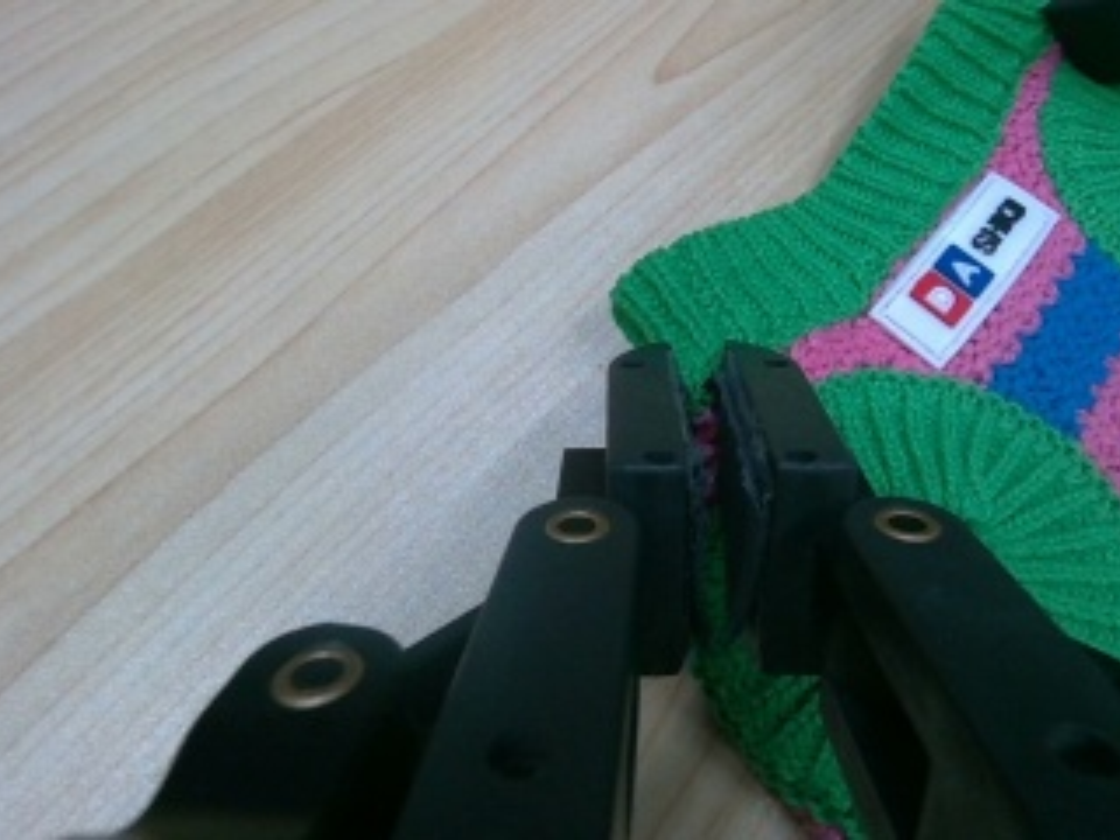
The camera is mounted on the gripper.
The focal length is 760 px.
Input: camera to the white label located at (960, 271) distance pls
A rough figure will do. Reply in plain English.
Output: The white label located at (960, 271) sits about 11cm away.
